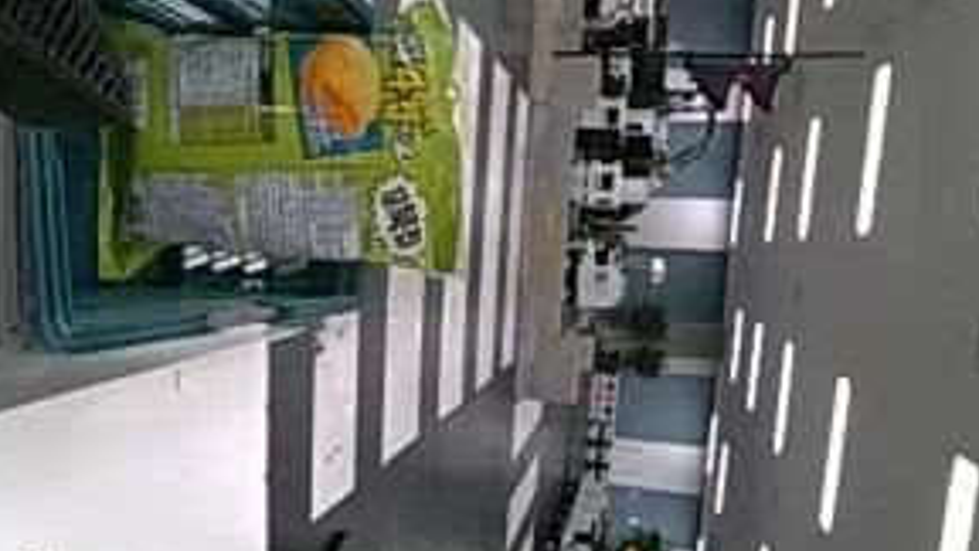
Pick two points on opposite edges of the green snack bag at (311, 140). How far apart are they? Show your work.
True size: about 22.5 cm
Opposite edges: (102, 142), (455, 139)
Apparent size = sqrt((455 - 102)^2 + (142 - 139)^2) = 353 px
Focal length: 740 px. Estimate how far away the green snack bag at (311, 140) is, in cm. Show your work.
Depth = focal length * true size / apparent size = 740 * 22.5 / 353 = 47.2 cm
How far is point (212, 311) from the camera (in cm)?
34.7
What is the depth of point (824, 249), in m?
6.944
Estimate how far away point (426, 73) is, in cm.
43.8
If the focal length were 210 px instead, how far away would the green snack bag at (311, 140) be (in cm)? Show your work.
Depth = focal length * true size / apparent size = 210 * 22.5 / 353 = 13.4 cm
